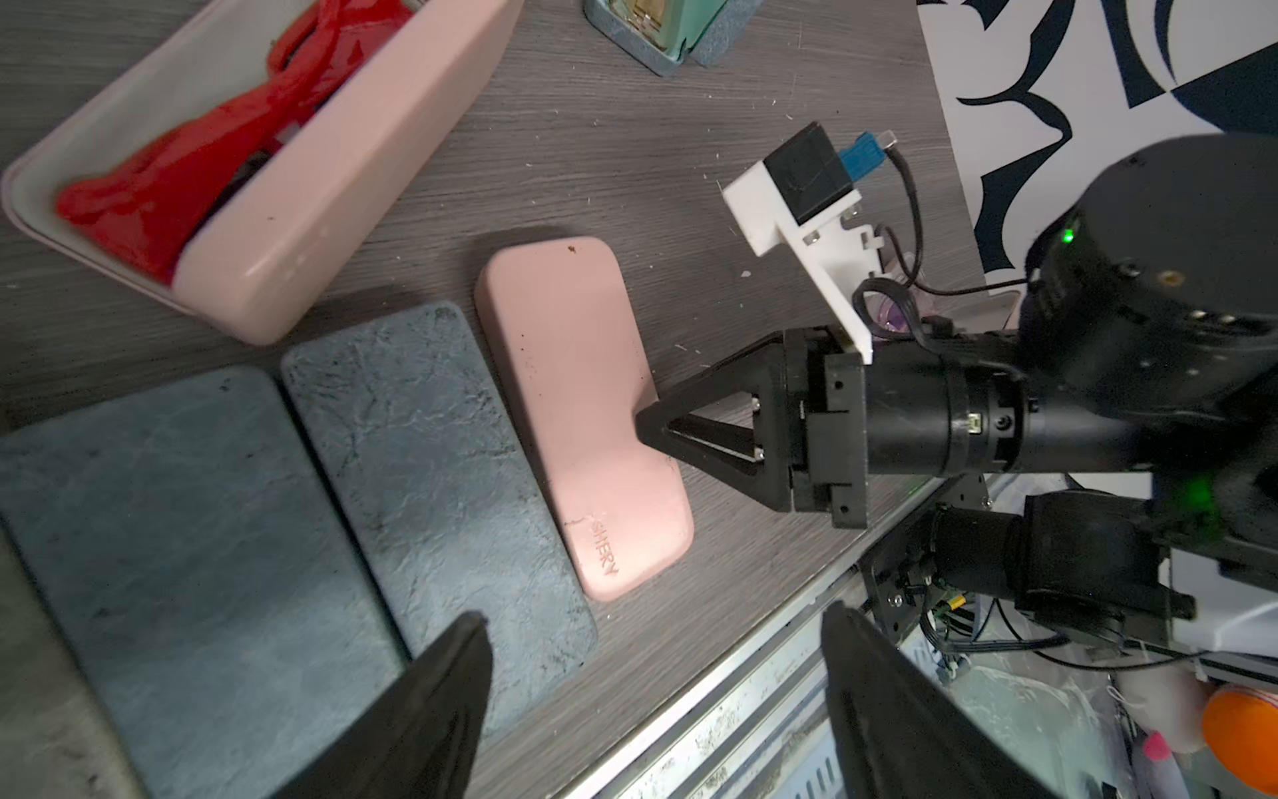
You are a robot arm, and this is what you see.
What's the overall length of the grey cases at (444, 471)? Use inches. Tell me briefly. Maybe 6.2 in.
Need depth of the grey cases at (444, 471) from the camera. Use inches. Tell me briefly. 6.8 in from the camera.
